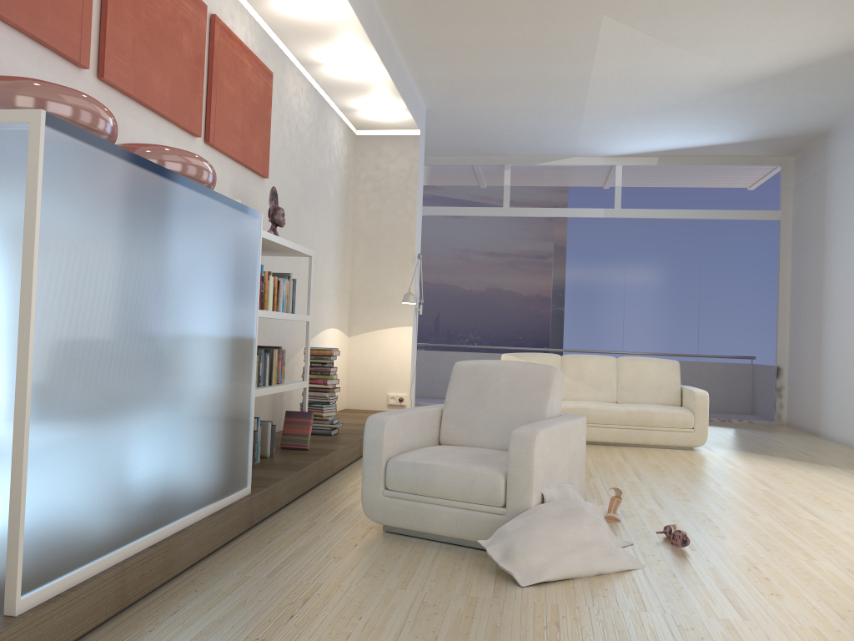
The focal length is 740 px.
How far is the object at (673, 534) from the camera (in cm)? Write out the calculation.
Endpoints: (664, 526), (688, 545)
Real size ≈ 15.2 cm
Size in the image = sqrt((688 - 664)^2 + (545 - 526)^2) = 31 px
Distance from the camera = focal length * real size / size in the image = 740 * 15.2 / 31 = 362.8 cm
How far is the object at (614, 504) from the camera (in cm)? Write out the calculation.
Endpoints: (615, 487), (611, 522)
Real size ≈ 19.9 cm
Size in the image = sqrt((615 - 611)^2 + (522 - 487)^2) = 35 px
Distance from the camera = focal length * real size / size in the image = 740 * 19.9 / 35 = 420.7 cm
